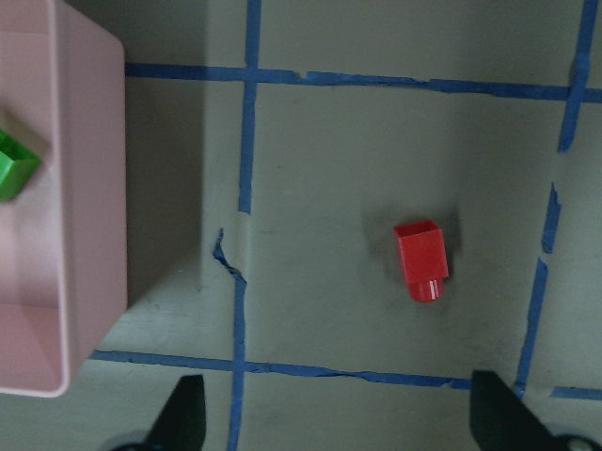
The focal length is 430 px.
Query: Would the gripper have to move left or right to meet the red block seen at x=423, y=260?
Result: The red block seen at x=423, y=260? right.
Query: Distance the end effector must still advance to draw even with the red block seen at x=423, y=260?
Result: That'd be 0.156 metres.
